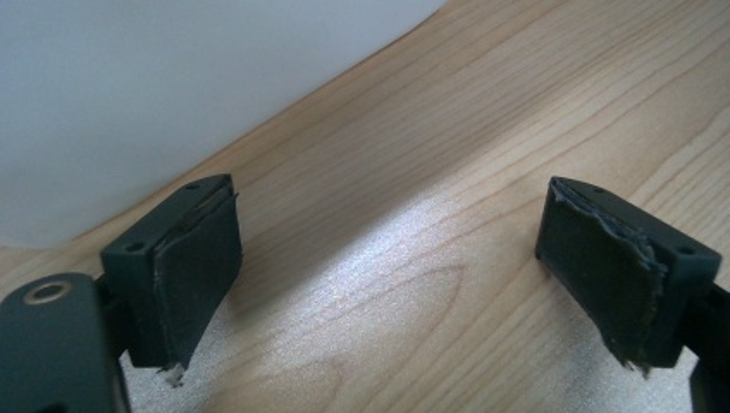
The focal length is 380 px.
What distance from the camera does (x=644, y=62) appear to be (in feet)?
0.445

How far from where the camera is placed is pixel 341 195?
0.111 m

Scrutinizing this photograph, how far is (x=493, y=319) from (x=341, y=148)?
0.066 meters

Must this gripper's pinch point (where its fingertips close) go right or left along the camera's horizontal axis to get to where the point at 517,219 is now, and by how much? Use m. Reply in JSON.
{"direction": "right", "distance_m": 0.035}

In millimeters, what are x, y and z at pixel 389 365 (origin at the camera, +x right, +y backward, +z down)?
(6, -94, 40)

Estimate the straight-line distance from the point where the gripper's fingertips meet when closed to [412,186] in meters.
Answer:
0.009

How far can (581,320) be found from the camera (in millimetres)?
100

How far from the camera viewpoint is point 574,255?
8.4cm

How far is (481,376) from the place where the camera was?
0.307 ft

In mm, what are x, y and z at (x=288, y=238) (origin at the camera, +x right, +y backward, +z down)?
(-22, -106, 9)

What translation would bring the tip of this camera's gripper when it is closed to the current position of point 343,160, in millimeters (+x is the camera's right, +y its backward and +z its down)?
(-17, -4, -16)

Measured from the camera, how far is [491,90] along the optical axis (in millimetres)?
128

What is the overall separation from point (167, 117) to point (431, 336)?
0.085m

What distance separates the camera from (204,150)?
0.108 m

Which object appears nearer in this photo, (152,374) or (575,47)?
(152,374)

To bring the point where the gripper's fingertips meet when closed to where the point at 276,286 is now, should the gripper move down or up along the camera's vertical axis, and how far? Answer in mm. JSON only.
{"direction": "down", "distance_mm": 19}

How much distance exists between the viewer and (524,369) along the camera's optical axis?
3.73 inches

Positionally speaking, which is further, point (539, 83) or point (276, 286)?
point (539, 83)

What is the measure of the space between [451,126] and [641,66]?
0.077 meters

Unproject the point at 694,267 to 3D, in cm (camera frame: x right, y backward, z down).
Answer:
(5.5, -6.2, 1.0)

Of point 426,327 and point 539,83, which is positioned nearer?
point 426,327

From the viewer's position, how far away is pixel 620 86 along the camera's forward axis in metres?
0.131

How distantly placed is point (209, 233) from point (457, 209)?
68 millimetres

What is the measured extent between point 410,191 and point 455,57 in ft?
0.184

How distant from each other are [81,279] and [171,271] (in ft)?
0.046
